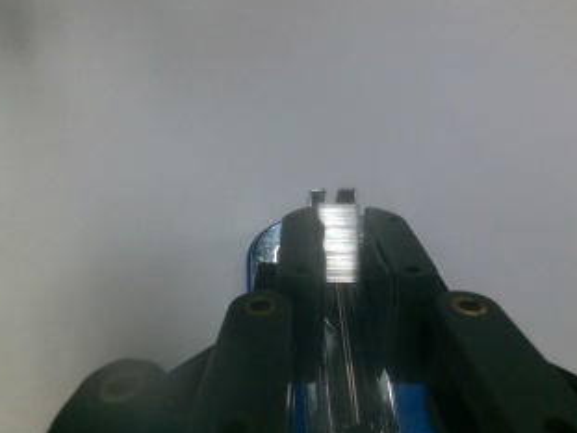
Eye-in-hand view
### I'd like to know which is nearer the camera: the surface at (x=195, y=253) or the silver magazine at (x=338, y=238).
Closer: the silver magazine at (x=338, y=238)

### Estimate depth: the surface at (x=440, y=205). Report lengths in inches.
It's roughly 7 inches from the lens.

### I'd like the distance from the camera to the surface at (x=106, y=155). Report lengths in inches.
I'd estimate 7 inches.

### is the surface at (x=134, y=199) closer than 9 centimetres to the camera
no

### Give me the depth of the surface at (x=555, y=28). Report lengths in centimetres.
23 centimetres, roughly.

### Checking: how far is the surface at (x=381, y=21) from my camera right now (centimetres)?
Approximately 23 centimetres.

